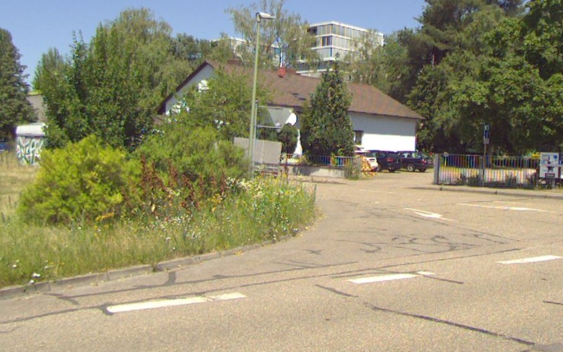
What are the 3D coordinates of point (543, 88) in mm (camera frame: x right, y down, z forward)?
(10510, -3394, 25103)

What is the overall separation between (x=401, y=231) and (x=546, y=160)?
16393mm

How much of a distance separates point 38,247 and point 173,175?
12.8ft

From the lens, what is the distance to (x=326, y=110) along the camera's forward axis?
3455 centimetres

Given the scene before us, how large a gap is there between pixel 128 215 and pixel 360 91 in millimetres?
48344

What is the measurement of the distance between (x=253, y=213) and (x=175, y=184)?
1.54m

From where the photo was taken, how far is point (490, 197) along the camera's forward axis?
20903mm

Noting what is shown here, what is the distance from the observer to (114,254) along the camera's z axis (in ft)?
26.5

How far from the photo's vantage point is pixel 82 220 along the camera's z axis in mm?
9983

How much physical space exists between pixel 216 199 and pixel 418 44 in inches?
2446

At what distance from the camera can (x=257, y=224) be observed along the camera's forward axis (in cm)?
1151

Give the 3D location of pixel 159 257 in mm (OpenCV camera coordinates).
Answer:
(-1617, 1032, 8409)

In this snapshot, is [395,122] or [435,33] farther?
[435,33]

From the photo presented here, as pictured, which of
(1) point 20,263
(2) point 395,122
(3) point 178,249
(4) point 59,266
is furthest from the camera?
(2) point 395,122

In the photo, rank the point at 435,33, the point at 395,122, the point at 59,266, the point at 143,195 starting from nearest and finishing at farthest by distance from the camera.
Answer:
the point at 59,266 → the point at 143,195 → the point at 395,122 → the point at 435,33

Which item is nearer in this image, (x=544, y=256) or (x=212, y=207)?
(x=544, y=256)

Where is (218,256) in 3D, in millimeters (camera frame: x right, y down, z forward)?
(-888, 1103, 8996)

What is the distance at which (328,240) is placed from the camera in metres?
10.9

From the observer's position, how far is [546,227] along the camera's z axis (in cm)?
1360

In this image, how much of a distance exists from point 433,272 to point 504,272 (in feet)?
3.36

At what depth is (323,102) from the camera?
114ft

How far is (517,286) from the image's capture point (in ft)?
24.2

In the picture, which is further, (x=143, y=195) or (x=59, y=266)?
(x=143, y=195)
